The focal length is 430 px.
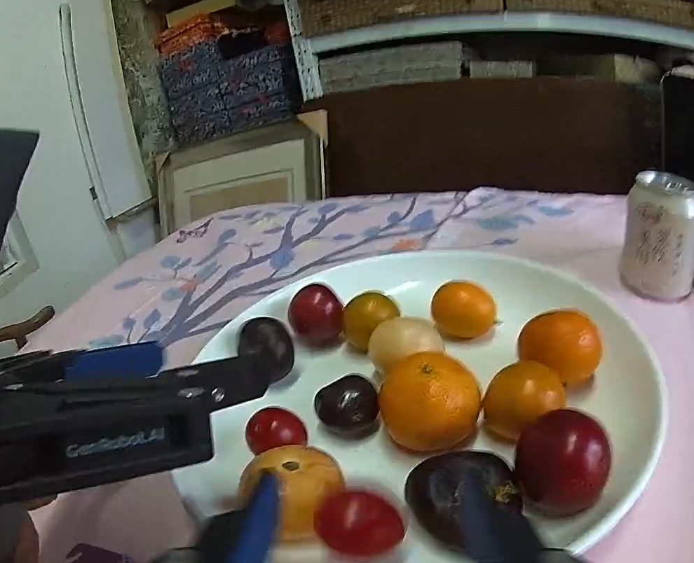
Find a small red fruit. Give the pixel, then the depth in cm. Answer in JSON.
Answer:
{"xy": [359, 522], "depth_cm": 13.5}

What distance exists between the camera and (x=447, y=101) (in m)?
1.010

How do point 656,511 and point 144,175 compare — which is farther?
point 144,175

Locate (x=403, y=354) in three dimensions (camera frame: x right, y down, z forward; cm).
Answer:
(2.8, 3.7, 21.5)

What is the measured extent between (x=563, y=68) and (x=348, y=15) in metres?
0.573

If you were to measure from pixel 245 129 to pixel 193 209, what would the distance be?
1.019 feet

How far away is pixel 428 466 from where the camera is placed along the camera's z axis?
0.155 metres

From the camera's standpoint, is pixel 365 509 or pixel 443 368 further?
pixel 443 368

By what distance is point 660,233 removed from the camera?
256 millimetres

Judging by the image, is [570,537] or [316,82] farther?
[316,82]

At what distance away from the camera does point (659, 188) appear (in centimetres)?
25.4

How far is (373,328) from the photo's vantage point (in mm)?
252

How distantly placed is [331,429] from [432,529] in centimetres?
7.8

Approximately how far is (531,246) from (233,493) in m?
0.327

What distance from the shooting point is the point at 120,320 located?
0.413 m

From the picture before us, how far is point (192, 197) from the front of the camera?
1366 millimetres

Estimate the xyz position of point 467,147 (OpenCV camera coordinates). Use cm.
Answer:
(29.4, -34.9, 103.0)

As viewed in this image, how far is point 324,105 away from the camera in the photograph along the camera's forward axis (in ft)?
3.772

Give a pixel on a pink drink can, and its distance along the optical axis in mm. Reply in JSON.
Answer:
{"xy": [660, 235], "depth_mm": 256}
